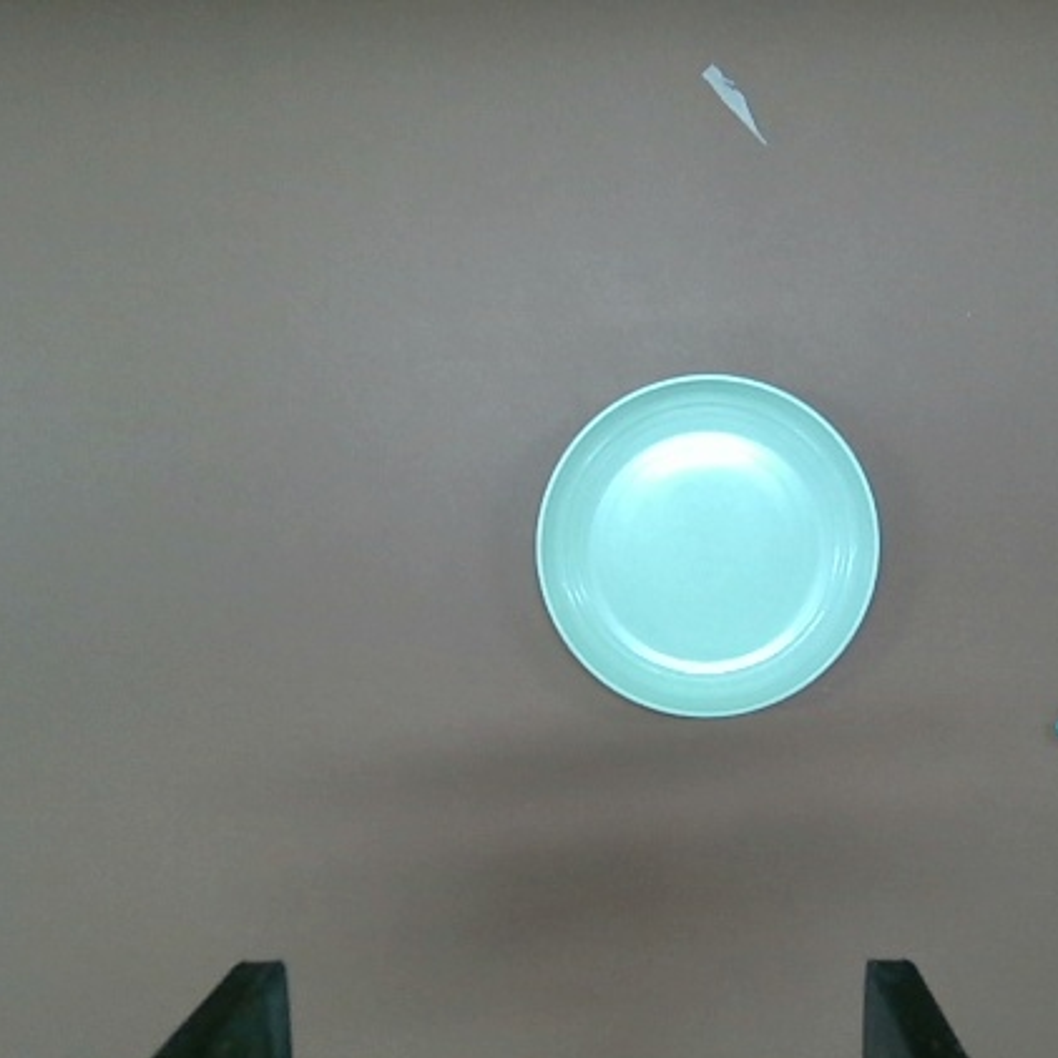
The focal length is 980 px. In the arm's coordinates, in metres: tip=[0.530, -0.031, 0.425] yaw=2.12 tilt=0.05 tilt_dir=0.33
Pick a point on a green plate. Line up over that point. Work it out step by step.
Green plate: pixel (709, 521)
Spot straight below the gripper: (631, 621)
Gap right in the image ≈ 0.048 m
Gap up in the image ≈ 0.059 m
Image right, in the arm's axes = (cos(yaw), sin(yaw)) = (cos(2.12), sin(2.12)) = (-0.522, 0.853)
Image up, in the arm's axes = (-sin(yaw), cos(yaw)) = (-0.853, -0.522)
Move = gap right * image right + gap up * image up = 0.048 * (-0.522, 0.853) + 0.059 * (-0.853, -0.522) = (-0.075, 0.010) m
New position = tip + move = (0.530, -0.031) + (-0.075, 0.010) = (0.455, -0.021) m
Length of the move = sqrt((-0.075)^2 + 0.010^2) = 0.076 m
Lined up already (within 0.02 m)? 0.076 >= 0.02, so no
